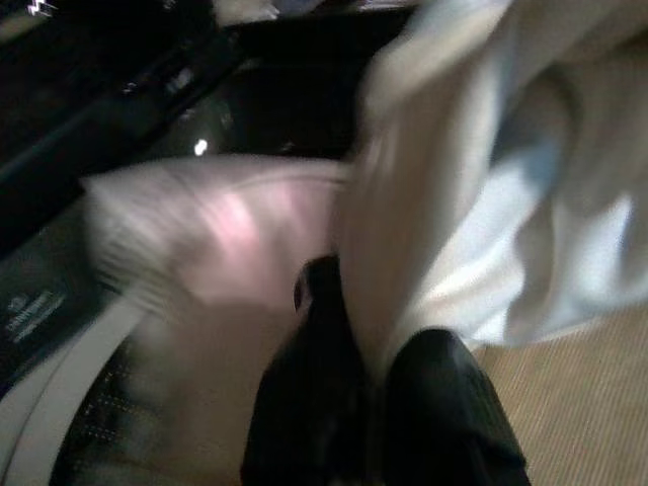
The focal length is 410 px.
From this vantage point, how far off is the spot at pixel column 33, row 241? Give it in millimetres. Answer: It's roughly 283 millimeters from the lens.
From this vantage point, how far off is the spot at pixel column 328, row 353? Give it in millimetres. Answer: It's roughly 62 millimeters from the lens.
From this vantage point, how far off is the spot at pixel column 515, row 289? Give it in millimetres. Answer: It's roughly 79 millimeters from the lens.
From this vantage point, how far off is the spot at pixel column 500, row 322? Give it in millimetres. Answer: It's roughly 83 millimeters from the lens.
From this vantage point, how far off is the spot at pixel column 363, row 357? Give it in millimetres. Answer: It's roughly 64 millimeters from the lens.
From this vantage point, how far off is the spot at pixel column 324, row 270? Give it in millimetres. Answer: It's roughly 73 millimeters from the lens.
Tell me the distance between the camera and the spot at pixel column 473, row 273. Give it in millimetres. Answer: Depth: 73 millimeters.
